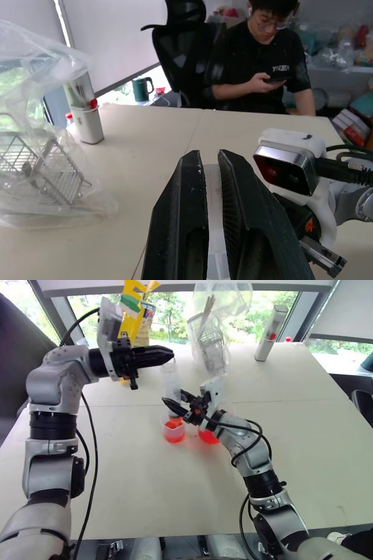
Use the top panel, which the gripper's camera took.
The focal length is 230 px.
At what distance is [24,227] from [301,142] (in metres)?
0.426

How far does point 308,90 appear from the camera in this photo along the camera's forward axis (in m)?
1.049

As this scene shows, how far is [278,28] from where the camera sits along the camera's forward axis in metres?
0.947

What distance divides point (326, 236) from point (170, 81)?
108.3 centimetres

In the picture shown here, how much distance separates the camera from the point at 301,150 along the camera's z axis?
155mm

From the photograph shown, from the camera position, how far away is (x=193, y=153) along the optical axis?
0.095 metres

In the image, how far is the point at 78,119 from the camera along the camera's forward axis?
57.0cm

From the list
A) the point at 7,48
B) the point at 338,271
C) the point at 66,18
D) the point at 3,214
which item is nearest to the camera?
the point at 338,271

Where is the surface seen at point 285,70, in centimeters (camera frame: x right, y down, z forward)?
(45.9, -32.8, 105.9)

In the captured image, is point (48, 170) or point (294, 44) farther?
point (294, 44)

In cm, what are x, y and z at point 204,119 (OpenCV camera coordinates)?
(5.6, -6.9, 71.7)

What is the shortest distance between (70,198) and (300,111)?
40.91 inches

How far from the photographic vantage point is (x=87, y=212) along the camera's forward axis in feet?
1.278

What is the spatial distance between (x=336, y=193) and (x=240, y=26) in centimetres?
102.2

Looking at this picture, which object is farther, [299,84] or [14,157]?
[299,84]

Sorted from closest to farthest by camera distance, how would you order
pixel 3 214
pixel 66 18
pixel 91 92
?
1. pixel 3 214
2. pixel 91 92
3. pixel 66 18

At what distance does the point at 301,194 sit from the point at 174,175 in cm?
13.4

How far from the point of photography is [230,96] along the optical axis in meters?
1.130

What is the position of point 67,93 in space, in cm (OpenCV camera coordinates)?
(-28.6, -11.7, 54.8)

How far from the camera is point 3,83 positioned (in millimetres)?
297

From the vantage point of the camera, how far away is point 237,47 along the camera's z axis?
1.060 m

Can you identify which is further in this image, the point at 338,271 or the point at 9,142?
the point at 9,142

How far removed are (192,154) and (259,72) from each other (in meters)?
1.089
